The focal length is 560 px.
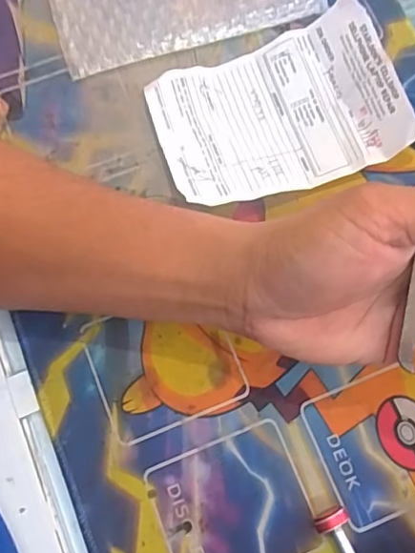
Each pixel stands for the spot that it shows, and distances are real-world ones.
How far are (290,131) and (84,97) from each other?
0.434ft

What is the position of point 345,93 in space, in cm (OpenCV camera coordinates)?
(8.8, -11.2, 35.8)

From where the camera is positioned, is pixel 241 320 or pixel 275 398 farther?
pixel 275 398

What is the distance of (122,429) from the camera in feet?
1.000

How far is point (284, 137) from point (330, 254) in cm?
16.0

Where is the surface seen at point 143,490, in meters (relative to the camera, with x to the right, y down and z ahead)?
(-0.034, 0.115, 0.291)

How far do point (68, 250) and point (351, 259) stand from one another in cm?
13.4

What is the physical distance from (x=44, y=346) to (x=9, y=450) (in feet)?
0.197

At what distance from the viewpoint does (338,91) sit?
36.1 centimetres

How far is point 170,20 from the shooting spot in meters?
0.389

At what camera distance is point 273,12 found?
1.279 feet

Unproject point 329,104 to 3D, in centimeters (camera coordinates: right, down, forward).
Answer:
(7.8, -10.7, 36.2)

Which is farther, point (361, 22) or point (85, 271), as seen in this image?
point (361, 22)

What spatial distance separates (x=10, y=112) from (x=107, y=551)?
27.6 centimetres

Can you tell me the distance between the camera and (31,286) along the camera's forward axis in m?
0.296

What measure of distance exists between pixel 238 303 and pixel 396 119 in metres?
0.162

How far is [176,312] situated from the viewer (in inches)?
10.99

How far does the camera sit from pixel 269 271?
0.239m

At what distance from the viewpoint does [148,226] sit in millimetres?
274

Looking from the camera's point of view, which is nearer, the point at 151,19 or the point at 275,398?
the point at 275,398

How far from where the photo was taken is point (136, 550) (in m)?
0.280

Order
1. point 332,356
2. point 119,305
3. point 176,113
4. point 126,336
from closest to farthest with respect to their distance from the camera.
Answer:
point 332,356
point 119,305
point 126,336
point 176,113

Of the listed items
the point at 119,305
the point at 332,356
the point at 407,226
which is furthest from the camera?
the point at 119,305
